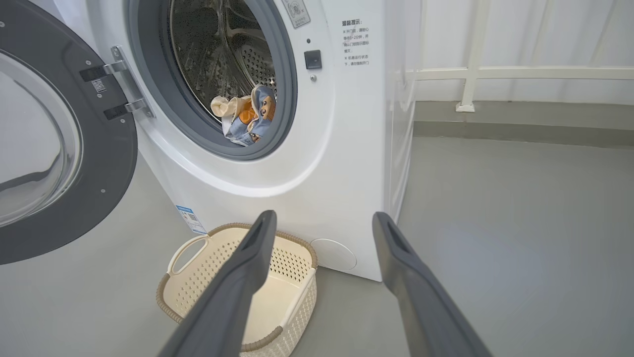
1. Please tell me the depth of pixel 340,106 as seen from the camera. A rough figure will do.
It's 30 cm away.
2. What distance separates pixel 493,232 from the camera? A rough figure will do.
Roughly 55 cm from the viewpoint.
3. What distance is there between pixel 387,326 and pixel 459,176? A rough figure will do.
Looks like 52 cm.
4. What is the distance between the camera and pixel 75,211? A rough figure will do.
44 cm.
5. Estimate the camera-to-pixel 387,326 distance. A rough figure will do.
Somewhere near 42 cm.
